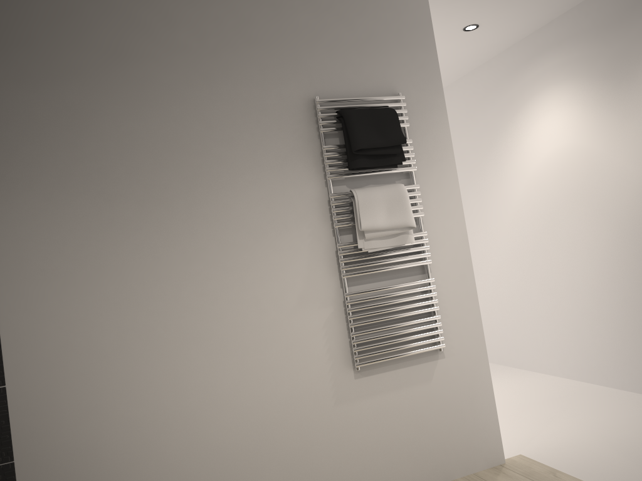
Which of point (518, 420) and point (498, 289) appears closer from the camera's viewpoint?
point (518, 420)

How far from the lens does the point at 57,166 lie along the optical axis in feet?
7.34

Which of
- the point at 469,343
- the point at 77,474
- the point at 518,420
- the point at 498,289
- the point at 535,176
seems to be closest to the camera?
the point at 77,474

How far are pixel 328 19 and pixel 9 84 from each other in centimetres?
144

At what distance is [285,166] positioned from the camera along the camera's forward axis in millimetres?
2558

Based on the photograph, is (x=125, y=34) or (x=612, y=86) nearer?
(x=125, y=34)

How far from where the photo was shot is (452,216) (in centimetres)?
282

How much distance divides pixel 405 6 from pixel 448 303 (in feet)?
5.04

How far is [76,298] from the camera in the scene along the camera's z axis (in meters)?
2.21

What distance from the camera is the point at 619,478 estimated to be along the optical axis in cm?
244

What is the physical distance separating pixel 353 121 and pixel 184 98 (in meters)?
0.76

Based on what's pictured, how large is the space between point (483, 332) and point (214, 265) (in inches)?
54.9

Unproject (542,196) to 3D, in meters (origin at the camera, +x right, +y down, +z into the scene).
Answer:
(1.64, -0.19, 4.13)

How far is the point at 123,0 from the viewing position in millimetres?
2397

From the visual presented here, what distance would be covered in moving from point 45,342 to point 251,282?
33.1 inches

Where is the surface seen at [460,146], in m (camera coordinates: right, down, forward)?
(1.26, -0.68, 5.00)

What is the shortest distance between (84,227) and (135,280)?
293 millimetres

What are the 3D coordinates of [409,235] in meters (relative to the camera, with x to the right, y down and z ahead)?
(0.42, 0.06, 2.64)

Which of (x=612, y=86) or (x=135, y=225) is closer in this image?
(x=135, y=225)

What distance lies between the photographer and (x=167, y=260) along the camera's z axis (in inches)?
92.1

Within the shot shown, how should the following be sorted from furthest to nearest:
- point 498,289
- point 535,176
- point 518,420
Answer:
point 498,289 → point 535,176 → point 518,420

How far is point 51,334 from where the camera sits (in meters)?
2.16

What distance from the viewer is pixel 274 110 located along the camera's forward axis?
2571 millimetres
